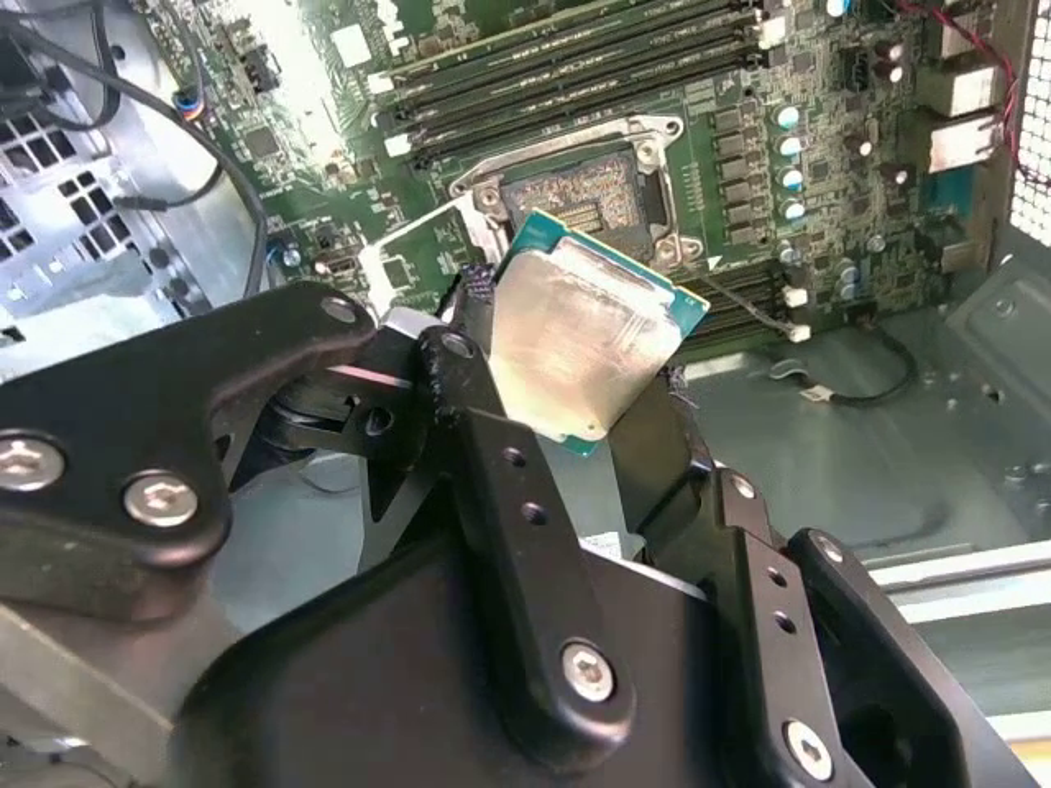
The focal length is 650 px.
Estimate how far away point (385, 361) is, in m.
0.109
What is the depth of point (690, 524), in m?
0.114
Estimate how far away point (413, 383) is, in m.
0.109
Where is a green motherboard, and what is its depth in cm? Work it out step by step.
Pixel: (752, 146)
Endpoints: (253, 178), (972, 178)
Apparent size = 972 - 253 = 719 px
Real size ≈ 30.7 cm
Depth = focal length * real size / apparent size = 650 * 30.7 / 719 = 27.8 cm
